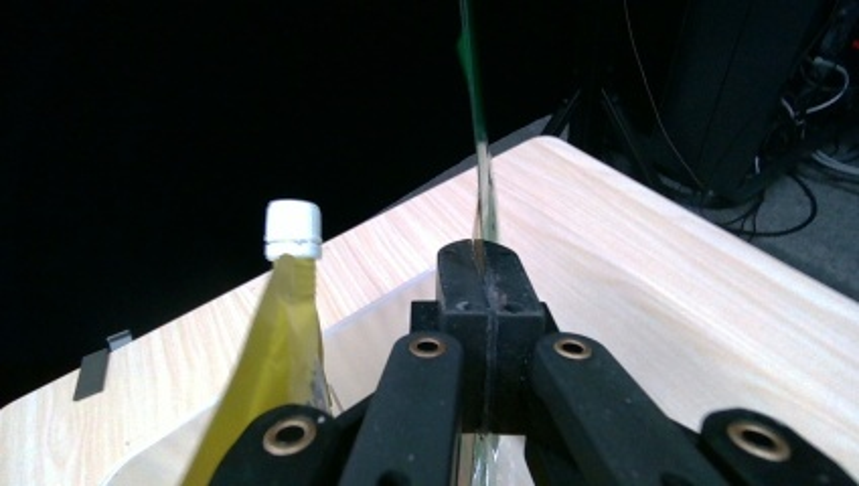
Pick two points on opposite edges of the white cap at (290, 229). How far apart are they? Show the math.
Physical size ≈ 2.0 cm
Endpoints: (264, 229), (321, 229)
Size in the image = 321 − 264 = 57 px
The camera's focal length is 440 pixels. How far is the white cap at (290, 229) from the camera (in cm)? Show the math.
Depth = focal length × physical size ÷ size in the image = 440 × 2.0 ÷ 57 = 15.4 cm
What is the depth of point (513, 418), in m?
0.08
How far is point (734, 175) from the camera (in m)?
1.19
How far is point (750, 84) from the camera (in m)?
1.04
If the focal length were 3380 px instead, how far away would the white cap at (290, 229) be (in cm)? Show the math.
Depth = focal length × physical size ÷ size in the image = 3380 × 2.0 ÷ 57 = 118.6 cm
